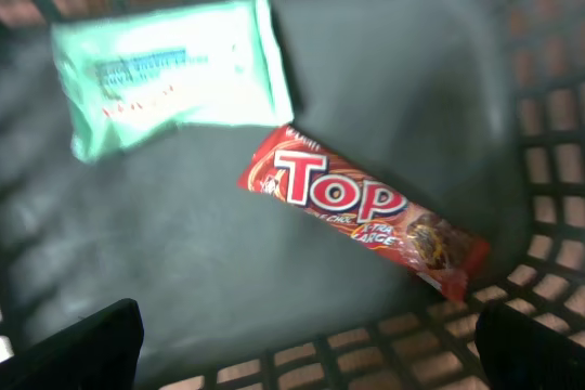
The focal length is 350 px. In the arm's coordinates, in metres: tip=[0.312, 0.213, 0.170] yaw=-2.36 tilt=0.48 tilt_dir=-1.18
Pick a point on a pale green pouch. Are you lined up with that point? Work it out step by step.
Pale green pouch: pixel (165, 68)
Where the gripper would land: (261, 240)
Offset right in the picture ≈ -0.058 m
Offset up in the picture ≈ 0.102 m
Picture right, in the arm's axes = (cos(yaw), sin(yaw)) = (cos(-2.36), sin(-2.36)) = (-0.710, -0.704)
Picture up, in the arm's axes = (-sin(yaw), cos(yaw)) = (0.704, -0.710)
Move = offset right · picture right + offset up · picture up = -0.058 · (-0.710, -0.704) + 0.102 · (0.704, -0.710) = (0.113, -0.032) m
New position = tip + move = (0.312, 0.213) + (0.113, -0.032) = (0.425, 0.181) m
Length of the move = √(0.113² + (-0.032)²) = 0.117 m
Lined up (within 0.02 m)? 0.117 ≥ 0.02, so no
